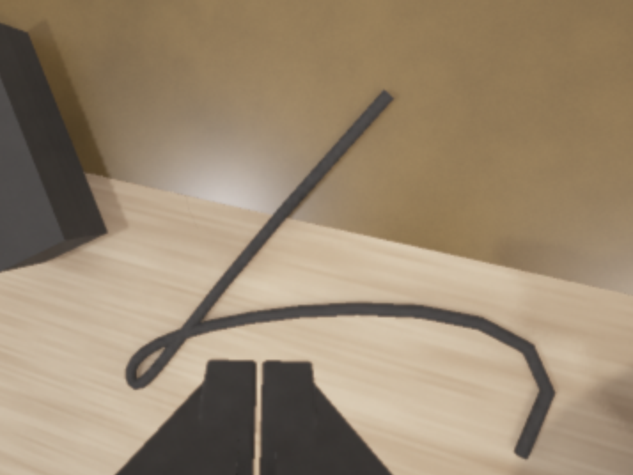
Compute the depth of the spot at <605, 431> in camera coordinates.
approx. 20.7 centimeters
Tell me the distance from the camera to the block near <7, 144>.
approx. 20.8 centimeters
Check whether the distance from the camera to the spot at <334, 158> exceeds 50 centimeters. (Y/N)
N
What's the distance to the spot at <406, 266> from the camera position?
approx. 21.4 centimeters
What depth does the camera see the spot at <405, 364> at?
approx. 21.8 centimeters
